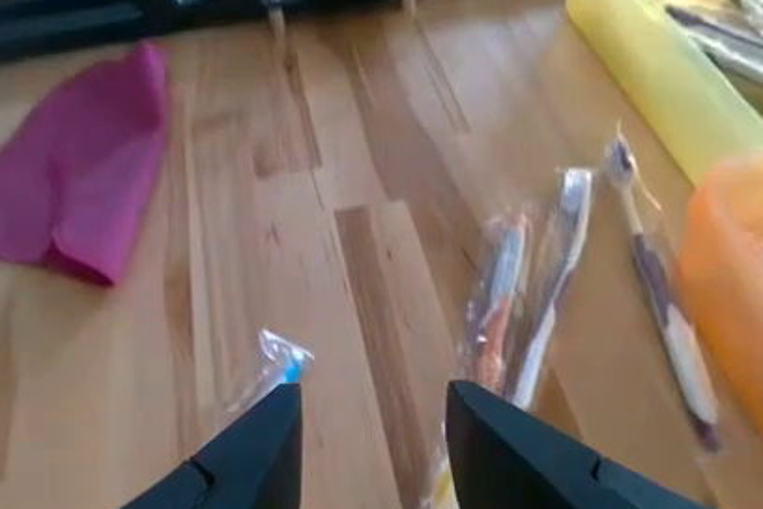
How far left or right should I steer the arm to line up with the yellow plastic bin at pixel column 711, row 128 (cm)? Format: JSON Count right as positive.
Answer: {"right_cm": 19.5}
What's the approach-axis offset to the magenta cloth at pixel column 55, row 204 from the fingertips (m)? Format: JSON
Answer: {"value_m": 0.279}
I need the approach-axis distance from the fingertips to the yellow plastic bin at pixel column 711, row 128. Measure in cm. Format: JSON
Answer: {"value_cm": 23.8}
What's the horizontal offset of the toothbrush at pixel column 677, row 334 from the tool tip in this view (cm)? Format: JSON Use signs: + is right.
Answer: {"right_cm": 16.0}
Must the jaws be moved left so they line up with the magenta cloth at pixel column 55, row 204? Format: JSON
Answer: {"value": true}
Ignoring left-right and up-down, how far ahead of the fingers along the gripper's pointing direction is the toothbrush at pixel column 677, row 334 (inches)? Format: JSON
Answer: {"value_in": 6.8}
